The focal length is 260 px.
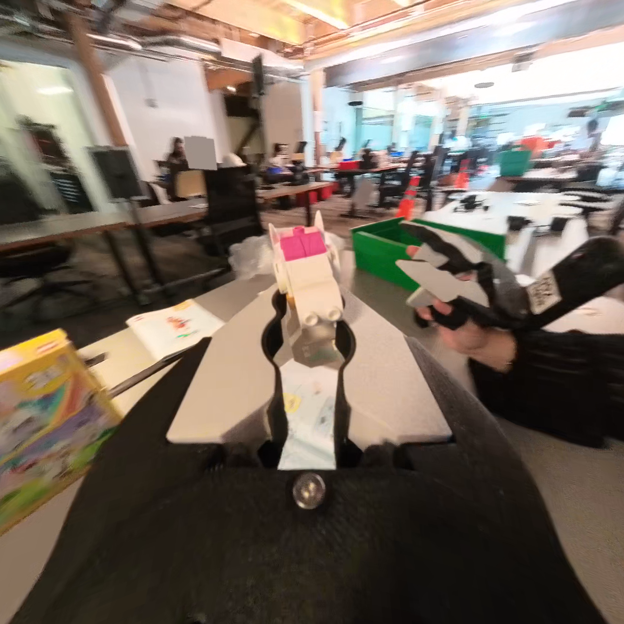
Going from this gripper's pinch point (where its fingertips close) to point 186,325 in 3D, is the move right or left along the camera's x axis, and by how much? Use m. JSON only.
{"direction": "left", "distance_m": 0.243}

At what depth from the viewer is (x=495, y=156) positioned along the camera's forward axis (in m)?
4.769

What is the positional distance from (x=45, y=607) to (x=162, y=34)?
6.709 metres

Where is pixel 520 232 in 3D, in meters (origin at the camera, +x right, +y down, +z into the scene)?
(1.003, -0.381, 1.260)

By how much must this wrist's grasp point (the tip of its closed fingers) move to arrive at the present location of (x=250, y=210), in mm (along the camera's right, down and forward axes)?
(-524, -852, 2084)

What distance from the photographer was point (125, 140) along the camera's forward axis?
398.7cm

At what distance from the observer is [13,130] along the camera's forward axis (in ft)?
13.230

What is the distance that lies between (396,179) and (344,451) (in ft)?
17.794

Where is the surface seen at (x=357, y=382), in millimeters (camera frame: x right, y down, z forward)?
(14, 21, 77)

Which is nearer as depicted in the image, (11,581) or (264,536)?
(264,536)

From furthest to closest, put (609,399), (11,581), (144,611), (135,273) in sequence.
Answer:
(135,273)
(609,399)
(11,581)
(144,611)

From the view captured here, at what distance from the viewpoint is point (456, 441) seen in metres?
0.063

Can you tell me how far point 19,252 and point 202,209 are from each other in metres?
1.382

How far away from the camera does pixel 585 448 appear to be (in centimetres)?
27.2

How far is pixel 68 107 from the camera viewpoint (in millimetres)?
4460

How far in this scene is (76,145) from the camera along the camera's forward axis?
477.1 centimetres

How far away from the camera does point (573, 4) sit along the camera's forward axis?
12.042ft

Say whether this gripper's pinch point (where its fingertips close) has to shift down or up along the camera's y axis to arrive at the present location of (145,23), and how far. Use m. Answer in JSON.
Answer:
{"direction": "up", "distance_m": 4.480}

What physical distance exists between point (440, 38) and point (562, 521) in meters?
6.931

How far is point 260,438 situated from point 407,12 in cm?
692.9

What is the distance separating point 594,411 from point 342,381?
0.350 meters

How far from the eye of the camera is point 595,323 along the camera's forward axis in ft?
1.477

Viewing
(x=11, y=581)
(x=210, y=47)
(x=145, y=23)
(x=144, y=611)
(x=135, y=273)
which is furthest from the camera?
(x=210, y=47)

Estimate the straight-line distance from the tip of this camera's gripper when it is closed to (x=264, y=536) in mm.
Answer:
121

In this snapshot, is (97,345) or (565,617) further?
(97,345)

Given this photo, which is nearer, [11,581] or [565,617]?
[565,617]

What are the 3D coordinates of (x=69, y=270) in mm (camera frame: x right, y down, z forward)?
(-2705, -458, 2918)
